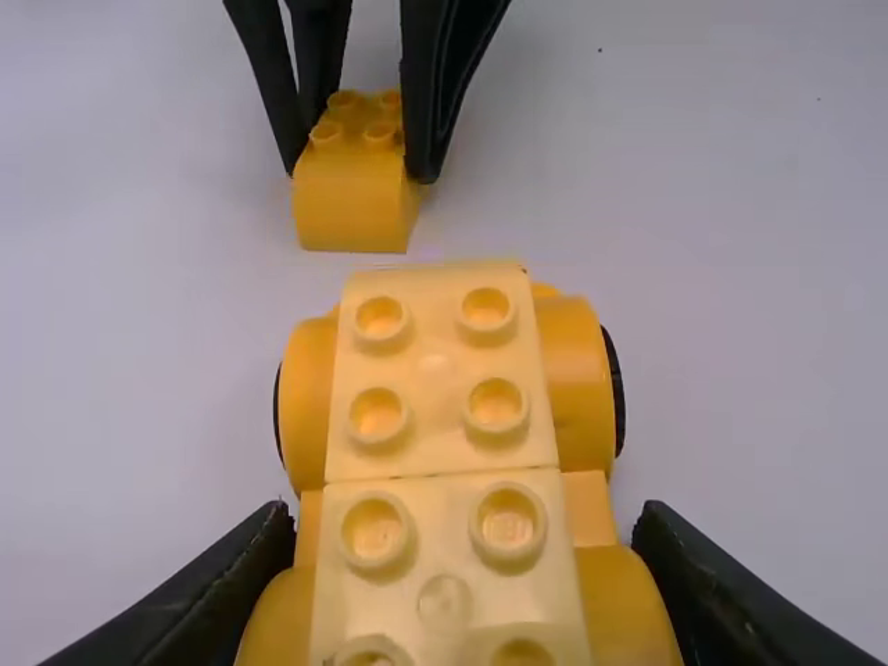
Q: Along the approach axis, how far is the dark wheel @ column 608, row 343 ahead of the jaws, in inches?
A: 0.6 inches.
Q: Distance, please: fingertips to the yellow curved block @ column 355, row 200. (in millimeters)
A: 96 millimeters.
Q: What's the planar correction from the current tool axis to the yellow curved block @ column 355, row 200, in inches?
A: Left: 1.1 inches and up: 1.6 inches.
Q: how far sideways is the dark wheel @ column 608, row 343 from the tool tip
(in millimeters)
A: Right: 26 millimeters.
